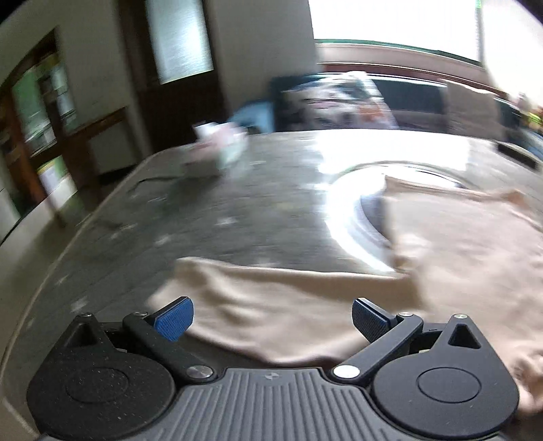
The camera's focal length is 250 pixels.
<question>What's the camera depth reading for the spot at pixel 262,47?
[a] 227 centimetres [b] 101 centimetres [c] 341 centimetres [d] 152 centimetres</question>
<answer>d</answer>
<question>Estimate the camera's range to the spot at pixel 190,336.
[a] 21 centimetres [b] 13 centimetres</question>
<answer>a</answer>
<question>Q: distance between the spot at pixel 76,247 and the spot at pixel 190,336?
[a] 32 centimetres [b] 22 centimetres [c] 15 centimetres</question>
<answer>a</answer>
